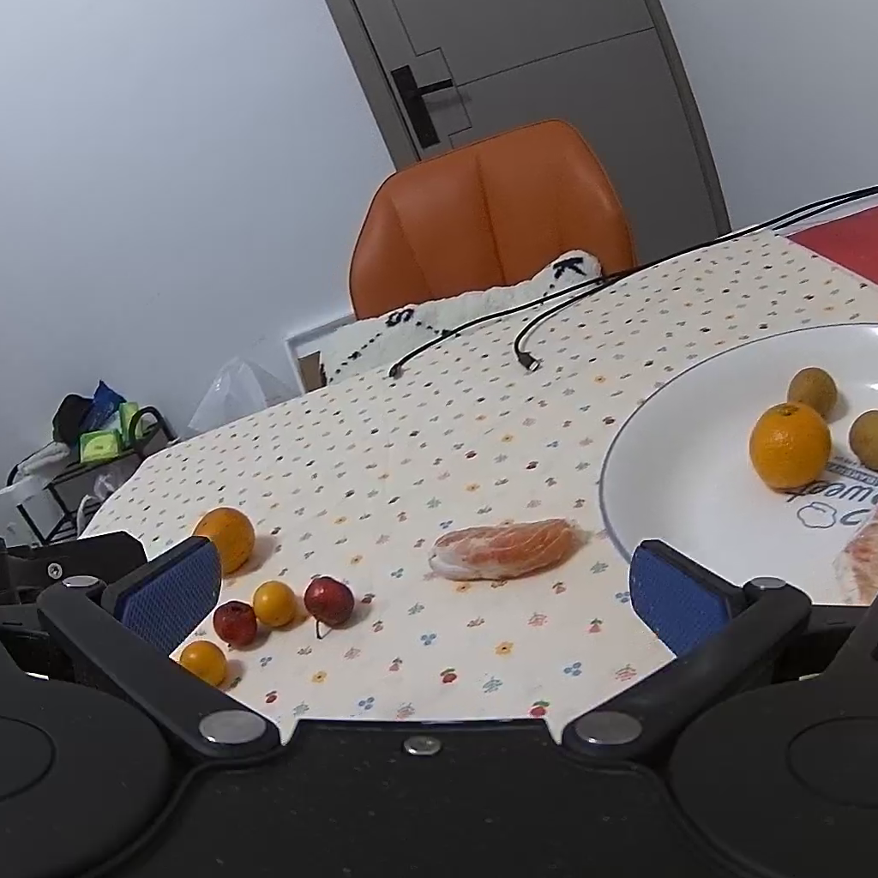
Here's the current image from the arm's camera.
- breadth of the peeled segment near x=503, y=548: 1 in
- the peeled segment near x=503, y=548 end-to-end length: 3 in
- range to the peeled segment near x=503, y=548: 11 in
